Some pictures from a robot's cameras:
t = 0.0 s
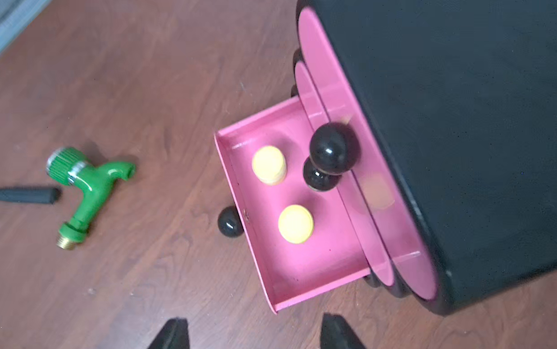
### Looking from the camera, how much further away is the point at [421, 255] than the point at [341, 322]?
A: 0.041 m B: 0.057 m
B: 0.057 m

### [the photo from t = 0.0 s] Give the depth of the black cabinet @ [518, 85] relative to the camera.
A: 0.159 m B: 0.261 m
A: 0.159 m

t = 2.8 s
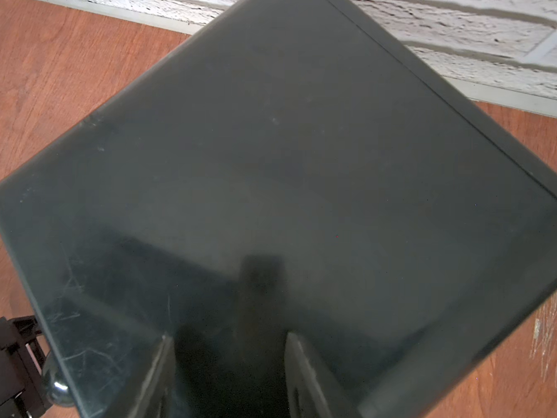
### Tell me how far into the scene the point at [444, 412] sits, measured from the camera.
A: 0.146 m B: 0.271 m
B: 0.271 m

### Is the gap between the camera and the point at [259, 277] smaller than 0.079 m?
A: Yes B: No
B: No

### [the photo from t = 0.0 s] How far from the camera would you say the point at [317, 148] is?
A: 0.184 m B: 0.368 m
A: 0.184 m

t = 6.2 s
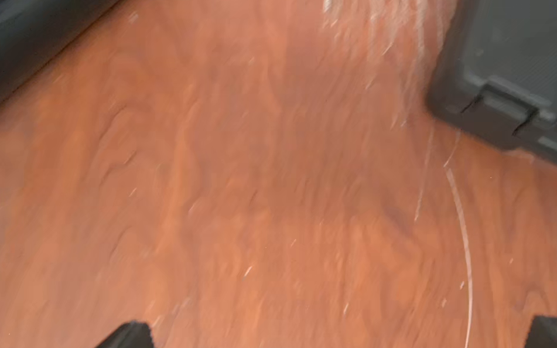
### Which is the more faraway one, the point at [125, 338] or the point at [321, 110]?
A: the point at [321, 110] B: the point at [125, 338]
A: the point at [321, 110]

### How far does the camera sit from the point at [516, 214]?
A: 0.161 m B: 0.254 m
B: 0.254 m

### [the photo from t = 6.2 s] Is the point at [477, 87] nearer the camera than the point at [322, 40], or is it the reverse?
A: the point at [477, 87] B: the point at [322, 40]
A: the point at [477, 87]

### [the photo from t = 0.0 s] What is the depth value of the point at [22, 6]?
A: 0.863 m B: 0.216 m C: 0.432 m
C: 0.432 m

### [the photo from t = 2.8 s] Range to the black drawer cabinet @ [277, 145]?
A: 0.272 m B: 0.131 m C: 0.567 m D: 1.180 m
B: 0.131 m

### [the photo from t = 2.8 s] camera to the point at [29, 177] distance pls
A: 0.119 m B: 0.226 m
A: 0.119 m

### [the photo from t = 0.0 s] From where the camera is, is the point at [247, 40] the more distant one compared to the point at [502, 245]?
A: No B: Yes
B: Yes

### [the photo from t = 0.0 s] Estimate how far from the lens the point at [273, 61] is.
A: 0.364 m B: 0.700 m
A: 0.364 m

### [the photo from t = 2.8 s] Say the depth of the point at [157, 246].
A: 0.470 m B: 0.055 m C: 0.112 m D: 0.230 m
C: 0.112 m

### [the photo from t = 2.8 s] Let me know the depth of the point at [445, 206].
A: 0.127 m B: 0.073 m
A: 0.127 m

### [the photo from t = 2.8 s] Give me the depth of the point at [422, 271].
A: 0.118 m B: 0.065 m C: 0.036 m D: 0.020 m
A: 0.118 m

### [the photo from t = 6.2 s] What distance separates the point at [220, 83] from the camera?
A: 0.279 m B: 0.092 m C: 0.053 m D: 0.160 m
A: 0.279 m

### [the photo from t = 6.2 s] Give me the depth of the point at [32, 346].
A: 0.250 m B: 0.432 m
A: 0.250 m

